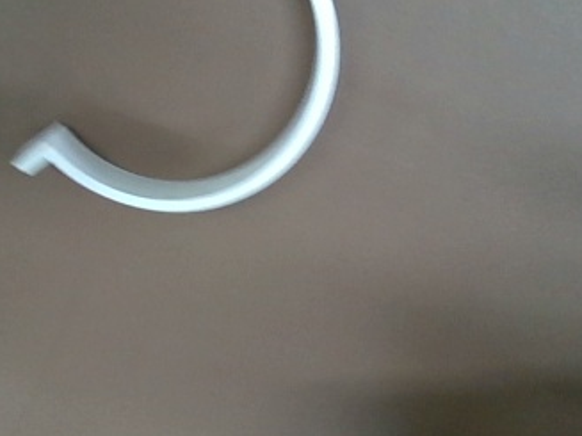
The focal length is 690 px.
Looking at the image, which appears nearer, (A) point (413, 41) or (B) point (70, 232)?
(A) point (413, 41)

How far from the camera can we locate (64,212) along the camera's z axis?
1.230 feet

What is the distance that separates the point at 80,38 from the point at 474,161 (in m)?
0.213

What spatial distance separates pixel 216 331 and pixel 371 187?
12.6 centimetres

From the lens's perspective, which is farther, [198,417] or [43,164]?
[198,417]

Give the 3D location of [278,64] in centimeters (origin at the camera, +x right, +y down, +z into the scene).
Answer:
(-0.7, -7.7, 34.9)

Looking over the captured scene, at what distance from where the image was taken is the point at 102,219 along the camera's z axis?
0.378m

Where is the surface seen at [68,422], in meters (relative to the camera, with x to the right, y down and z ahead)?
(-0.146, 0.135, 0.436)

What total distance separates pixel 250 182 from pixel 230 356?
121 millimetres

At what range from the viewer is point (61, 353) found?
0.413m

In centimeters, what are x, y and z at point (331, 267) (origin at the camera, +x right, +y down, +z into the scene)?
(2.2, 2.8, 39.9)

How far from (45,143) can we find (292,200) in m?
0.135

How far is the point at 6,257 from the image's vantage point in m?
0.384

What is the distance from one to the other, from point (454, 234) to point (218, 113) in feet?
0.482

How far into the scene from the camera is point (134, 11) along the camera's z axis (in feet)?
1.095

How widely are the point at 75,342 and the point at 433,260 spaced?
0.218 meters

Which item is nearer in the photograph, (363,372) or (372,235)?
(372,235)

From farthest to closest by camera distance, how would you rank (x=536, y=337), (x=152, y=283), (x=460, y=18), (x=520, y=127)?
(x=536, y=337) → (x=152, y=283) → (x=520, y=127) → (x=460, y=18)

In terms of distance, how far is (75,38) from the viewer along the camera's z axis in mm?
337

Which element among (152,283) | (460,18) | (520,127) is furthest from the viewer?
(152,283)

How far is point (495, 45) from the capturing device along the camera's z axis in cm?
35.3

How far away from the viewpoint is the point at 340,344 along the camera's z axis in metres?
0.421

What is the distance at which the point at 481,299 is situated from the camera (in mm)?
413
